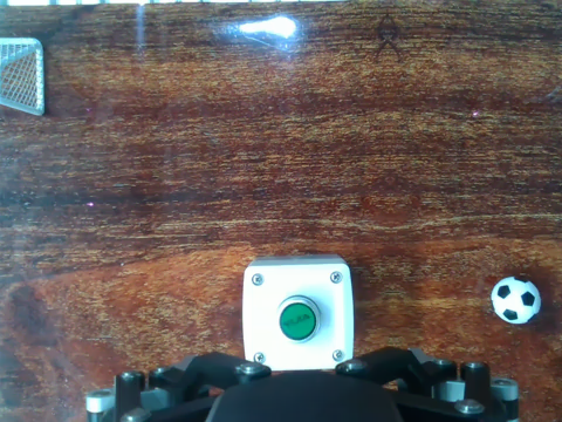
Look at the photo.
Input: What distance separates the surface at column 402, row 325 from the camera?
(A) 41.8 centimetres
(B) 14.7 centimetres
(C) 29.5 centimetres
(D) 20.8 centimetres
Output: A
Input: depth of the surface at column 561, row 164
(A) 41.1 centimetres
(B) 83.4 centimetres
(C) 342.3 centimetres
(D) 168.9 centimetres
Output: A
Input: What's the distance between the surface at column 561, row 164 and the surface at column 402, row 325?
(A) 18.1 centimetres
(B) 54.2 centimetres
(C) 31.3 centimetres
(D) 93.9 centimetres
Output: A
